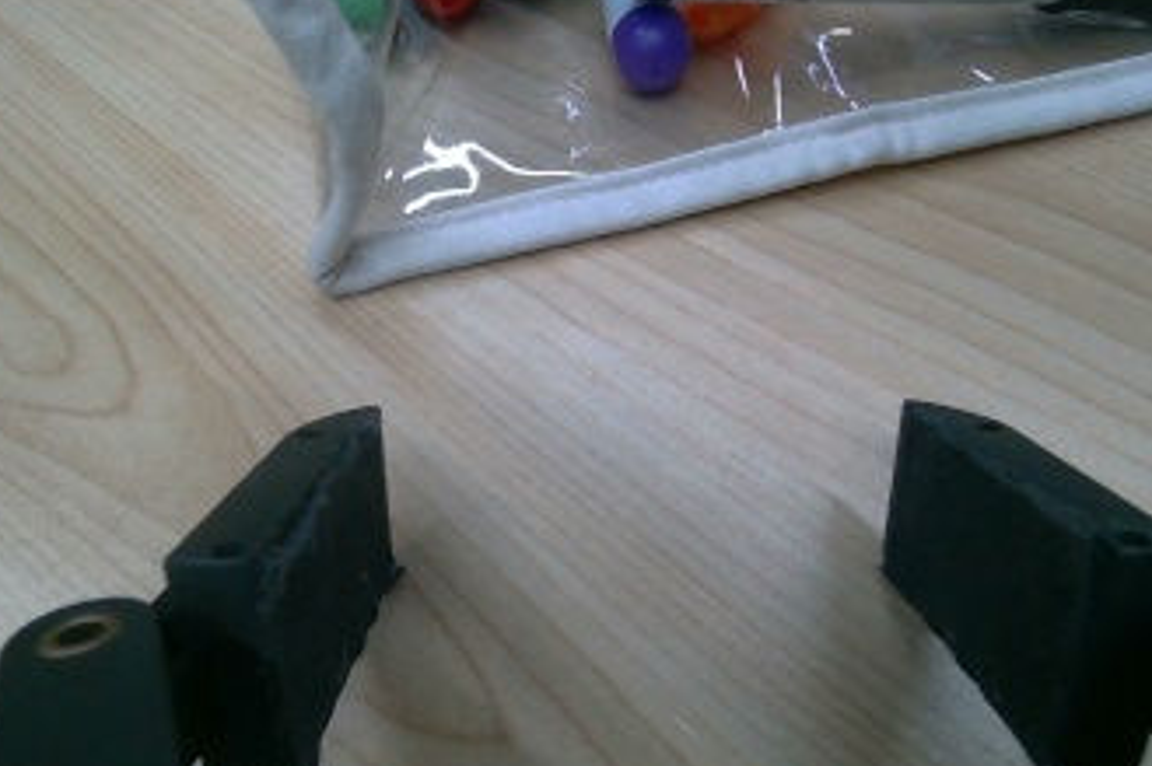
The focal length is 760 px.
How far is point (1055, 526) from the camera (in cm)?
6.2
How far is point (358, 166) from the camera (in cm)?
11.1
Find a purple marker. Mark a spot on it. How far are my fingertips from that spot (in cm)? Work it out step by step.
Where the fingertips would meet: at (637, 443), depth ≈ 11.2 cm
Purple marker: at (646, 29), depth ≈ 14.2 cm
Ahead = object depth - fingertip depth = 14.2 - 11.2 = 3.0 cm
Right of the fingertips ≈ 0.4 cm
Down from the fingertips ≈ -7.6 cm
Distance = √(ahead² + right² + down²) = √(3.0² + 0.4² + (-7.6)²) = 8.2 cm
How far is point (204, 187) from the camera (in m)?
0.141
